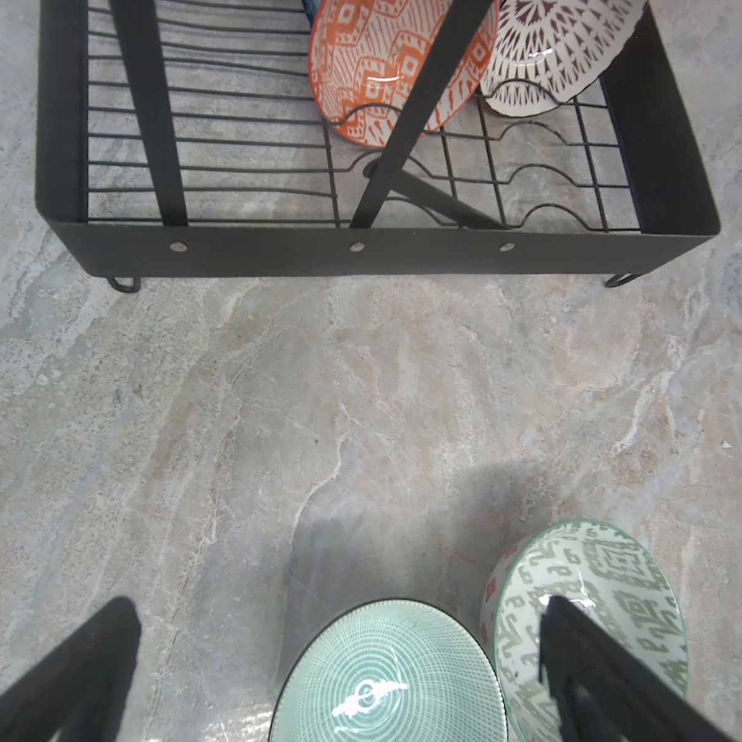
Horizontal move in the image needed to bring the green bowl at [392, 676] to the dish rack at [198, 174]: left.
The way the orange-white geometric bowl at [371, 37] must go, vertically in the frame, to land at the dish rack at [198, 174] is down.
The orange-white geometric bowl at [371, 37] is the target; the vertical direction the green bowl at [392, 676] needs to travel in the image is up.
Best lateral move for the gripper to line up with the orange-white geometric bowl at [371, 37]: right.
